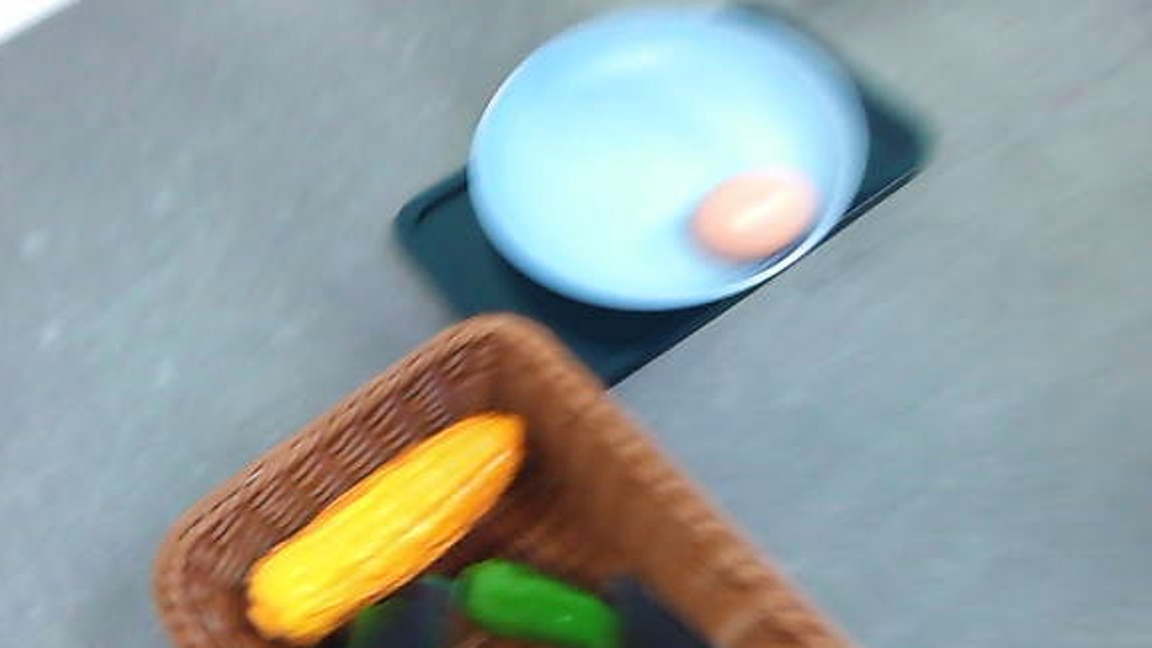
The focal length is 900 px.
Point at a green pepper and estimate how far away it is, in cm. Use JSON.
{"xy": [507, 601], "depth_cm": 36.8}
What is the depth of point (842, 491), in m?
0.42
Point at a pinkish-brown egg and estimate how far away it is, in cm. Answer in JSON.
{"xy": [756, 212], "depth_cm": 45.1}
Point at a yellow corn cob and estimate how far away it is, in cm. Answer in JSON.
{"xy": [401, 517], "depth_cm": 37.8}
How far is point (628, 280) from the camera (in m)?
0.48
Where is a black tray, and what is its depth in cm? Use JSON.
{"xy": [437, 224], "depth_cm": 51.8}
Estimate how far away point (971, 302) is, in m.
0.45
